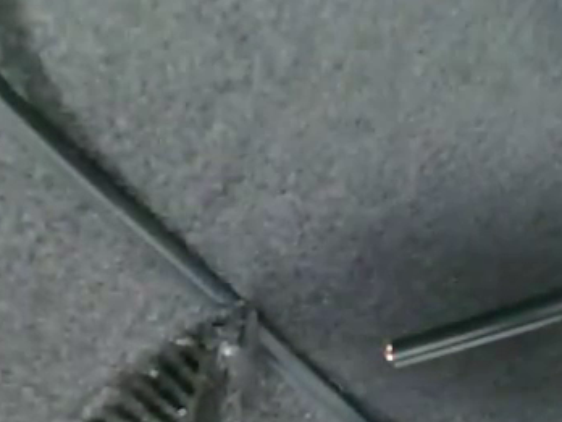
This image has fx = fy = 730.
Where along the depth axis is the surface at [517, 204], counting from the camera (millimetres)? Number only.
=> 106
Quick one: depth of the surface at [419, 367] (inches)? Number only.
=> 4.7
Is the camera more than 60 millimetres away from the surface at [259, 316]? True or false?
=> true
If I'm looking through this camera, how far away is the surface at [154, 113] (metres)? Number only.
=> 0.103
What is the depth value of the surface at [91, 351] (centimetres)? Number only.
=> 12.2
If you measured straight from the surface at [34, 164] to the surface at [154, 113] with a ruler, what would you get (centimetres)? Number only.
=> 2.0
